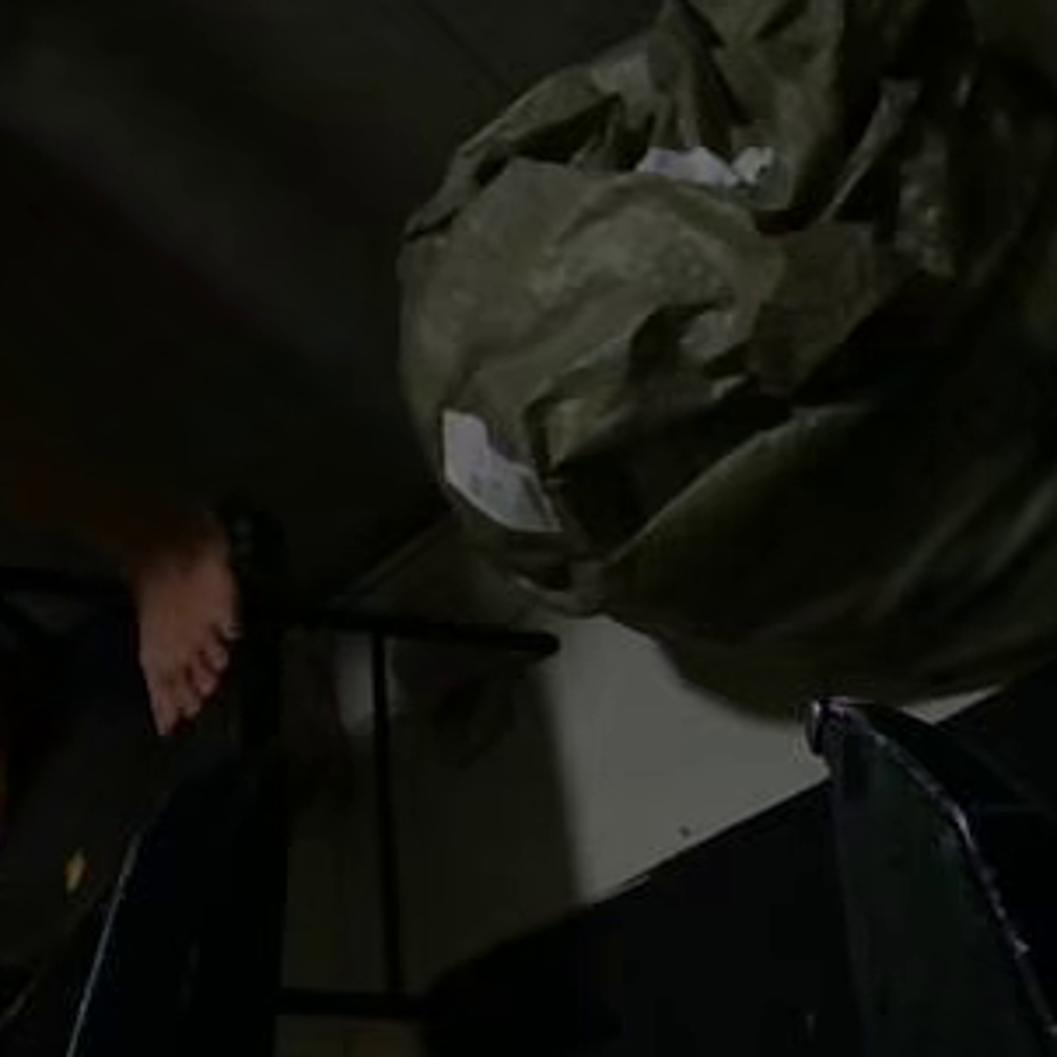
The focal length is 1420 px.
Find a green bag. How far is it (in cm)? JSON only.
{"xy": [841, 323], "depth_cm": 83.4}
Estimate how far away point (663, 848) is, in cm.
119.8
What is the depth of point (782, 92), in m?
0.898
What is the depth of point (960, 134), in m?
0.875
